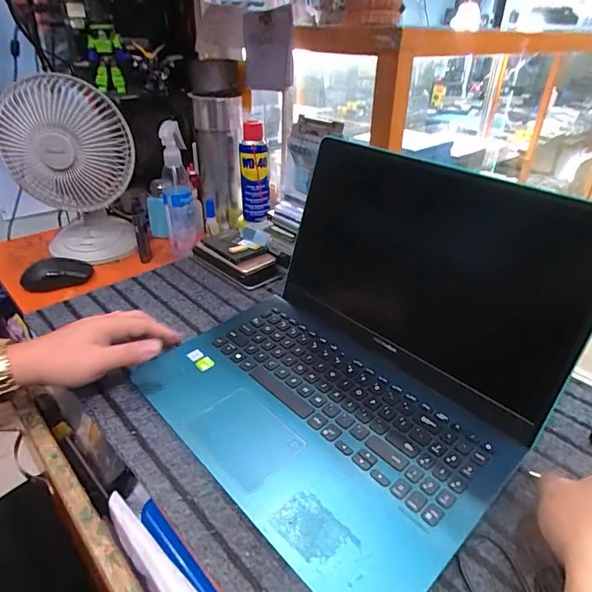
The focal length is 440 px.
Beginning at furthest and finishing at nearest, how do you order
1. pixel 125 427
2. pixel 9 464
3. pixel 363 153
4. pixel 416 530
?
1. pixel 9 464
2. pixel 363 153
3. pixel 125 427
4. pixel 416 530

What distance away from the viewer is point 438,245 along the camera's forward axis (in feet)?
2.160

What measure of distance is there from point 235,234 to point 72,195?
29.0 cm

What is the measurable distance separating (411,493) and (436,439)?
63 mm

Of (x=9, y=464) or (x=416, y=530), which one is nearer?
(x=416, y=530)

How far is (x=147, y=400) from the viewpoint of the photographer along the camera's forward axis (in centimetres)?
47.9

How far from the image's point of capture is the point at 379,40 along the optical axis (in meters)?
0.577

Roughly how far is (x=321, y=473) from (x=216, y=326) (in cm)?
25.6

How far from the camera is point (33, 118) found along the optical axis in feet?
2.255

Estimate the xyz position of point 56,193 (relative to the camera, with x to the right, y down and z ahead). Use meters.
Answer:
(-0.417, -0.178, 0.762)

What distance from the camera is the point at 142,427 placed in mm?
455

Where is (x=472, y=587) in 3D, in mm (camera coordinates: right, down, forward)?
(132, 219, 328)

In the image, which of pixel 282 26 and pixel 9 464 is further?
pixel 9 464

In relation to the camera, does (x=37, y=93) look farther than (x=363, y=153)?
Yes

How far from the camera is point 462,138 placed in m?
1.872

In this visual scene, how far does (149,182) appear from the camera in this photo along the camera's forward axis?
2.899 ft

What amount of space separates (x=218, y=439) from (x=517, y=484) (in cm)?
28.2

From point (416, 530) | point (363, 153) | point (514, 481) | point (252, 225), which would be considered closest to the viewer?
point (416, 530)

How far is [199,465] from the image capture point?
413 mm

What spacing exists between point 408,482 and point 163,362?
30.6 centimetres

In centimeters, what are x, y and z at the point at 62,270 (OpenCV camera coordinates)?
(-37.7, -4.1, 70.7)

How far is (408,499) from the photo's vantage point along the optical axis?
0.367 meters

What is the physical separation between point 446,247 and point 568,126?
115.6 centimetres
